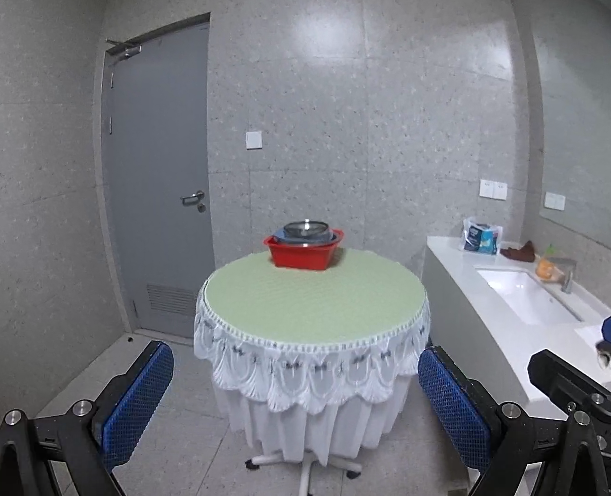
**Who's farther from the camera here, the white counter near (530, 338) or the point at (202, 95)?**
The point at (202, 95).

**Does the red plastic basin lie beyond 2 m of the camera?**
Nope.

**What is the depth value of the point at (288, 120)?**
1.62 m.

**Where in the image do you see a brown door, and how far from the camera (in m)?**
Not found.

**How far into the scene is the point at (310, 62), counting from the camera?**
1.50 m.

